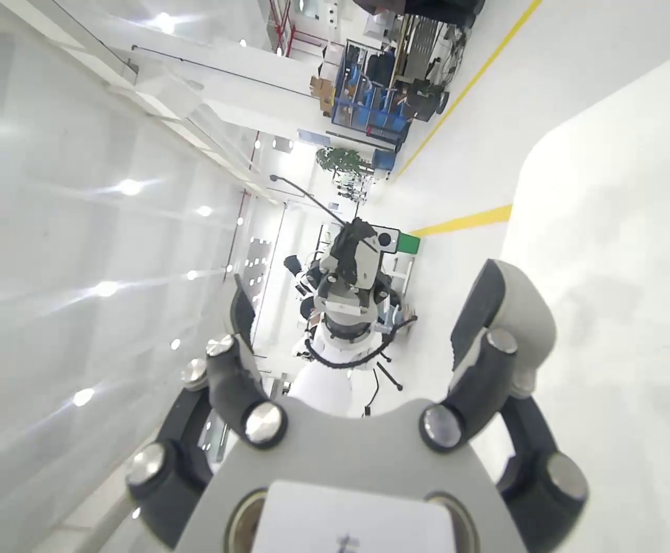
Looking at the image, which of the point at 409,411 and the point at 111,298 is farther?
the point at 111,298

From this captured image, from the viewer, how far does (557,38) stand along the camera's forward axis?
55.16 inches

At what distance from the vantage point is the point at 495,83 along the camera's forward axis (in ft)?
6.517

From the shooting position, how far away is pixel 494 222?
5.022 ft

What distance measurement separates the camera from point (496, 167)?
5.488 feet

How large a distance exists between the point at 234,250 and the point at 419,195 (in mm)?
5978

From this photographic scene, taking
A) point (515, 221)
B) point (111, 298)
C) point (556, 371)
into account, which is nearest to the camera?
point (556, 371)

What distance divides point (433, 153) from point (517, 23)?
4.319ft

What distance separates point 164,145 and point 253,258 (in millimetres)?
3453

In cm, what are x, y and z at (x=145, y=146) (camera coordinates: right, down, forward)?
(-380.0, -202.8, 423.8)

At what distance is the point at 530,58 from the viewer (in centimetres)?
161.3

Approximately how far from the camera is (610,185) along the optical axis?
0.247m

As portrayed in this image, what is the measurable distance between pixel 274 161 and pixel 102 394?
6415mm

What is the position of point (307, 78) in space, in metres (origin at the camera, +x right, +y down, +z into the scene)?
(-0.933, -3.531, 4.562)

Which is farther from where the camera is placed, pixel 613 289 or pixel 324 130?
pixel 324 130

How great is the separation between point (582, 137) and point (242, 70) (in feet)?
19.894

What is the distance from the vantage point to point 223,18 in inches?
180.44

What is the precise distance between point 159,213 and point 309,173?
3.874 m

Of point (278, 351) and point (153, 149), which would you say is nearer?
point (153, 149)

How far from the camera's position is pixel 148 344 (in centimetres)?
482.5

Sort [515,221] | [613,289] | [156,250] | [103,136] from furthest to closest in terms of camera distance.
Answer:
[156,250] → [103,136] → [515,221] → [613,289]

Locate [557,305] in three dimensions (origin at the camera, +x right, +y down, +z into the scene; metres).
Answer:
(0.234, 0.054, 0.269)

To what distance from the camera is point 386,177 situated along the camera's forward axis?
228.86 inches
